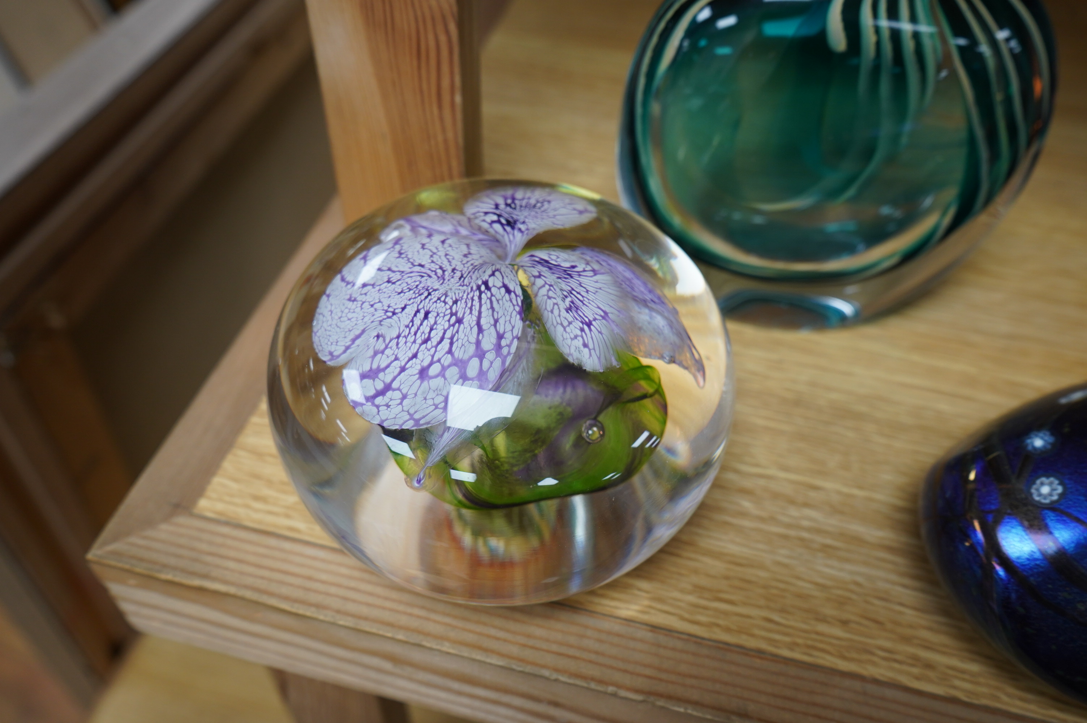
Pixel x=785, y=47 is at a depth of 24 centimetres.
The segment joining the purple veined petal at x=417, y=325 and the rounded glass dome at x=500, y=389 has a length of 2 centimetres.
From pixel x=785, y=47 to pixel x=399, y=287 it is 11 centimetres.
The distance from the camera to pixel x=399, y=287 is 19 centimetres.
The camera sees the rounded glass dome at x=500, y=389 at a depth of 18 centimetres.
The purple veined petal at x=417, y=325 has a depth from the camera of 18 centimetres.
